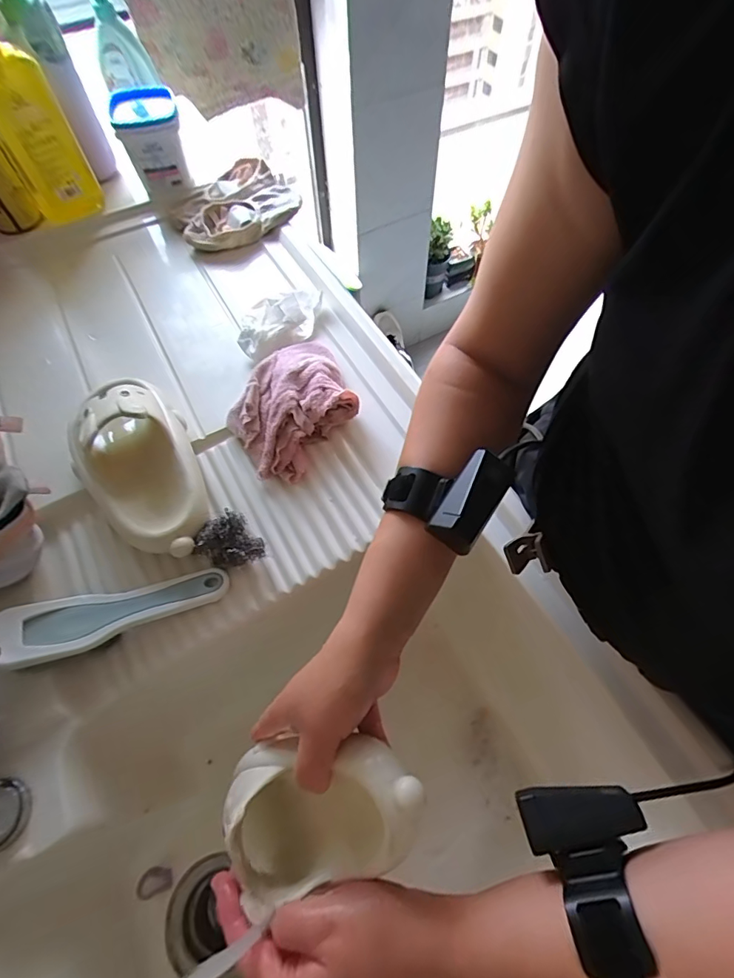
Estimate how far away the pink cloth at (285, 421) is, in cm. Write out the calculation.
Endpoints: (333, 357), (248, 456)
True size ≈ 14.4 cm
Size in pixels = √((333 − 248)² + (456 − 357)²) = 130 px
Focal length ≈ 460 px
Distance from the camera = focal length × true size ÷ size in pixels = 460 × 14.4 ÷ 130 = 51.0 cm
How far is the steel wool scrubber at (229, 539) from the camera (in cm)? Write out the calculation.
Endpoints: (208, 520), (246, 564)
True size ≈ 5.6 cm
Size in pixels = √((246 − 208)² + (564 − 520)²) = 58 px
Distance from the camera = focal length × true size ÷ size in pixels = 460 × 5.6 ÷ 58 = 44.4 cm
